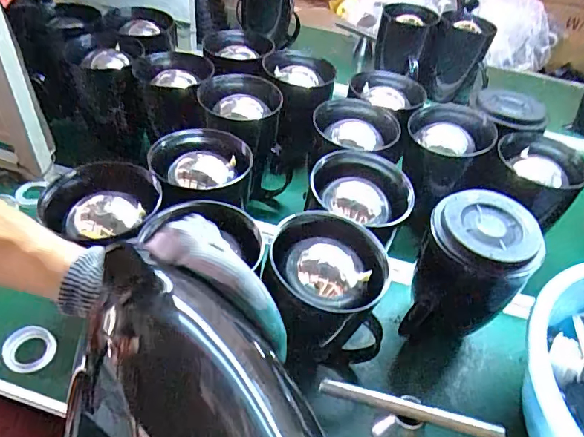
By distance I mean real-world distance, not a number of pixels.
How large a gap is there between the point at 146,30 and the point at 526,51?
1.350m

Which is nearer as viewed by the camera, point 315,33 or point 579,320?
point 579,320

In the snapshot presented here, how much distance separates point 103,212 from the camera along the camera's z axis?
52.8 centimetres

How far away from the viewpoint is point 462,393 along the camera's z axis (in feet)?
1.937

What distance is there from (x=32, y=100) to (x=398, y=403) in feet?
2.185

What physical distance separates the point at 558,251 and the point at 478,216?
49.5cm

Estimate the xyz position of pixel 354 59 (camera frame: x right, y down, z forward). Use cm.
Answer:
(18.8, -48.1, 138.8)

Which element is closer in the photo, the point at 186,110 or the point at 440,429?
the point at 440,429

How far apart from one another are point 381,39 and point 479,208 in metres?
0.761

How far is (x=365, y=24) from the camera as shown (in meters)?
2.091

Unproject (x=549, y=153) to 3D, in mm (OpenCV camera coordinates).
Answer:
(394, -99, 700)

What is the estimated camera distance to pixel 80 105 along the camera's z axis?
2.692 ft

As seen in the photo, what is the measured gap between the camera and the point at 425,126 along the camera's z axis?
0.736 meters

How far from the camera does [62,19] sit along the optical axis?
2.796ft

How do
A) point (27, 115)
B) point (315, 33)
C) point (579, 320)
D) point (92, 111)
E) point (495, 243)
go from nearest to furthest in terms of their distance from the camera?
point (495, 243)
point (579, 320)
point (27, 115)
point (92, 111)
point (315, 33)

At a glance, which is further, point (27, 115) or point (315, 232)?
point (27, 115)

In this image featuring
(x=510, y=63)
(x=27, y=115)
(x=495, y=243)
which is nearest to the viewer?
(x=495, y=243)

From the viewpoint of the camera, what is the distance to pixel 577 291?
1.889 ft

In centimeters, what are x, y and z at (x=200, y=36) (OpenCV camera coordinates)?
(-24.3, -48.2, 121.4)

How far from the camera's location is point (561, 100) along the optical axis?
4.479 ft

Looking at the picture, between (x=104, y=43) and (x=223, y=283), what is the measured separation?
0.738 metres

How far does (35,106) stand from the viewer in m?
0.703

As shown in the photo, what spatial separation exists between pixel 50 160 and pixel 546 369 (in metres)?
0.793
